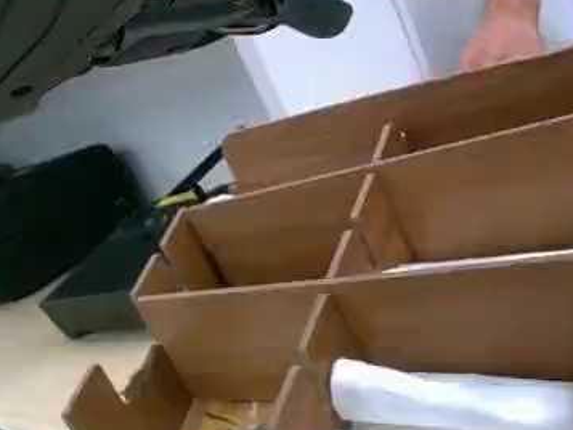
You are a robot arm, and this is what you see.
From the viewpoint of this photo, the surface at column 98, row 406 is 27.8 cm away.
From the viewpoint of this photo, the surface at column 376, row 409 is 20.8 cm away.
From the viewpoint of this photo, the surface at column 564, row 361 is 18.8 cm away.
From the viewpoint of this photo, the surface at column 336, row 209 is 26.8 cm away.
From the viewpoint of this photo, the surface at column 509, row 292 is 18.7 cm away.
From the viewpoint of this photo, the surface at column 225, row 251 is 31.4 cm away.
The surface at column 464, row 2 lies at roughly 68.6 cm from the camera.
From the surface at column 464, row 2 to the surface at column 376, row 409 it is 57.3 cm.
